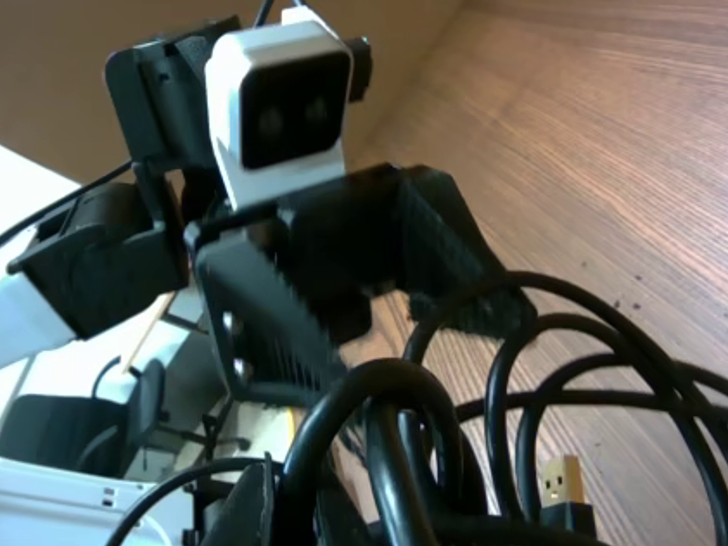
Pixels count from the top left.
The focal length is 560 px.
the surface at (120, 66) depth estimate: 24.9 centimetres
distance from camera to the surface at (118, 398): 246.0 centimetres
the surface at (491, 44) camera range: 67.8 centimetres
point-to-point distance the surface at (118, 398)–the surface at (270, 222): 257.3 centimetres
